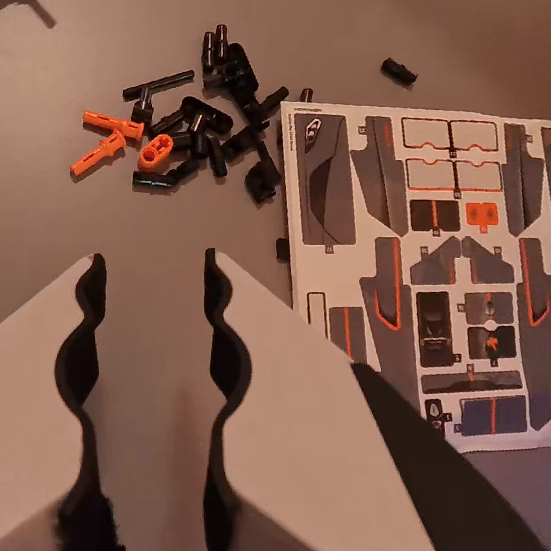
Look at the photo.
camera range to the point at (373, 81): 10.3 in
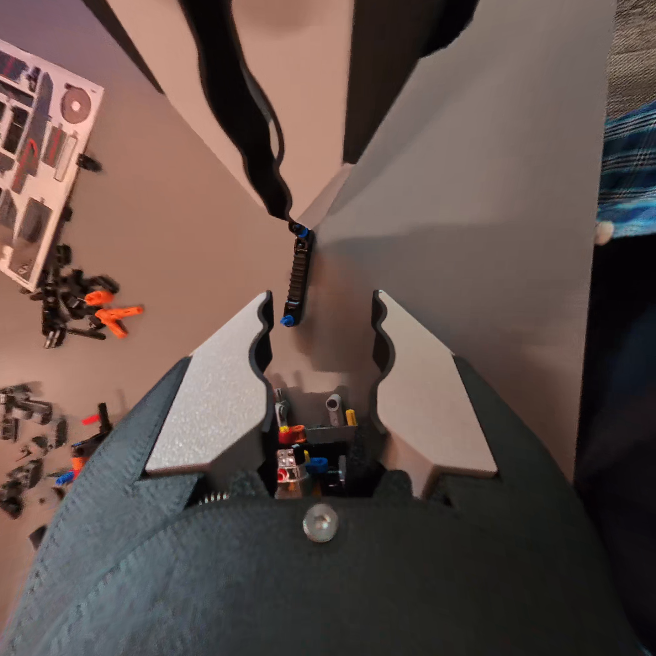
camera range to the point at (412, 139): 5.6 in
